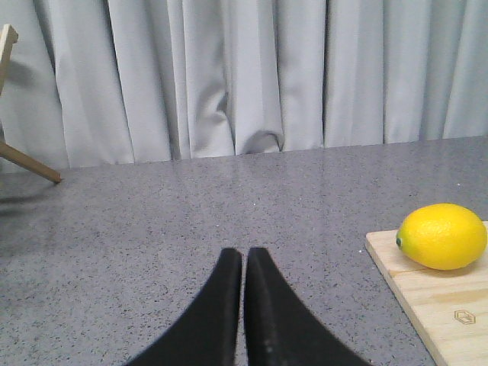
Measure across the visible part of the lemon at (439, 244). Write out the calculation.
Physical size ≈ 6.9 cm
Edges: (428, 267), (459, 205)
Size in the image = √((459 − 428)² + (267 − 205)²) = 69 px
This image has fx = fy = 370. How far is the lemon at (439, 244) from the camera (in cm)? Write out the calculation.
Depth = focal length × physical size ÷ size in the image = 370 × 6.9 ÷ 69 = 37.0 cm
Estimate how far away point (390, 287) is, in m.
0.390
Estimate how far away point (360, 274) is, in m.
0.413
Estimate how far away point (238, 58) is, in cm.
68.5
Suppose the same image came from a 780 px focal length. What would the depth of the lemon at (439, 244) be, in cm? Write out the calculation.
Depth = focal length × physical size ÷ size in the image = 780 × 6.9 ÷ 69 = 78.0 cm
